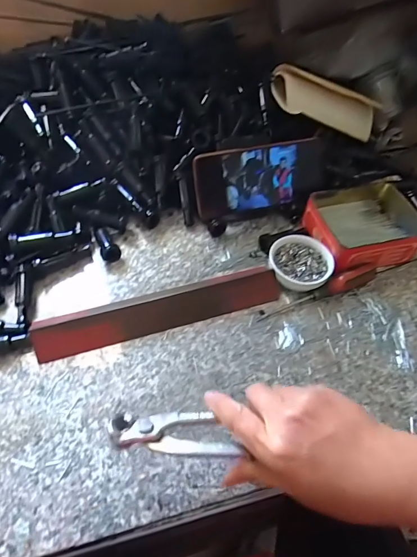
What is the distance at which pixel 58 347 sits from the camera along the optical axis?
382 mm

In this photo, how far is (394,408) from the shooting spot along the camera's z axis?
368 mm

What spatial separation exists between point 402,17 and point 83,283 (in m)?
0.64

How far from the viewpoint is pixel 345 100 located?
59.9cm

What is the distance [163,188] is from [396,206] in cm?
30.5

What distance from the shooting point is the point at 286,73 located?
0.52 m

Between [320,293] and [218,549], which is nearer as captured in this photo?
[320,293]

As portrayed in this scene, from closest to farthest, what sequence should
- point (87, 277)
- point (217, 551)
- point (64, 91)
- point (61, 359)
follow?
point (61, 359)
point (64, 91)
point (87, 277)
point (217, 551)

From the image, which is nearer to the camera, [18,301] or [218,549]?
[18,301]

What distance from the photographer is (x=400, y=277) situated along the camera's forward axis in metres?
0.47

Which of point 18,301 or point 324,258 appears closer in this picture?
point 18,301

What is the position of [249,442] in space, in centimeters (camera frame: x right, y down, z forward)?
(2.8, 11.2, 26.0)

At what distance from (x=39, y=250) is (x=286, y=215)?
316mm

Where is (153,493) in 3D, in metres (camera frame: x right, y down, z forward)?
(-0.045, 0.176, 0.312)

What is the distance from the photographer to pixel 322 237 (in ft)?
1.52

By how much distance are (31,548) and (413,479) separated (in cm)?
27.6

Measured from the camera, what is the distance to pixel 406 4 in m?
0.58

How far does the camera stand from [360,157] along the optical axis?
56.4 centimetres

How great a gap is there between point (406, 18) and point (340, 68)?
109 mm

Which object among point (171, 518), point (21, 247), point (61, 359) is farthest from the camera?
point (21, 247)

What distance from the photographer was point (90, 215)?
461mm

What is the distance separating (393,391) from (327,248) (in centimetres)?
17.0

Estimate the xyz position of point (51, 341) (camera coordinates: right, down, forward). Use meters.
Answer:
(-0.156, 0.062, 0.380)
